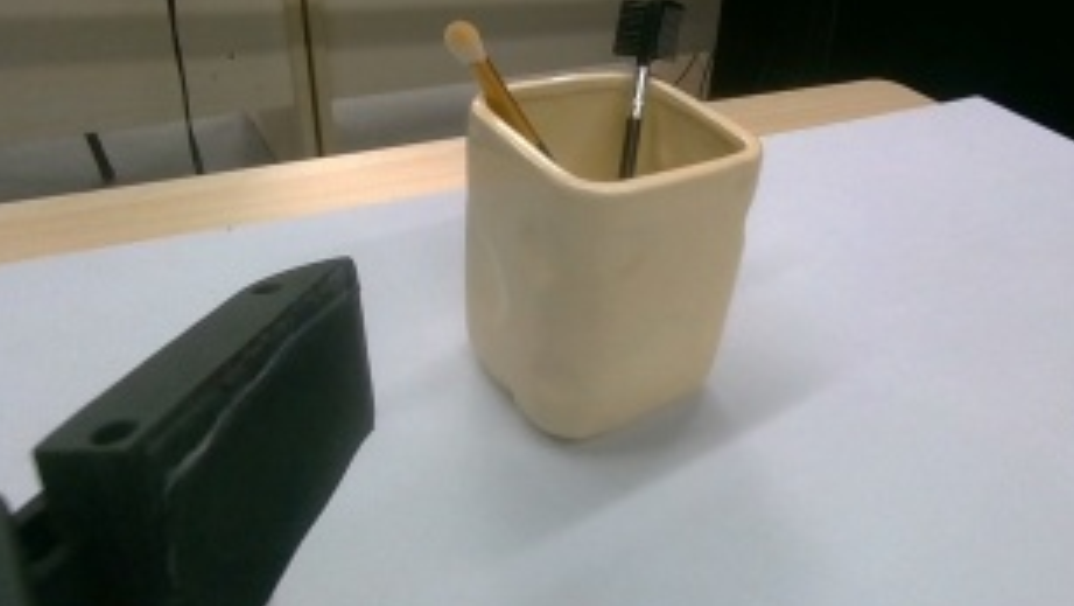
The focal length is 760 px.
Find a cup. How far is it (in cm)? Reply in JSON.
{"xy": [603, 253], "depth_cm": 22.9}
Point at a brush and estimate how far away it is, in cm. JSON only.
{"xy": [467, 50], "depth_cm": 24.9}
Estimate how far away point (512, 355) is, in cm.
27.4
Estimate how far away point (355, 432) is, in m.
0.085
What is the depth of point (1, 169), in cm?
152.7
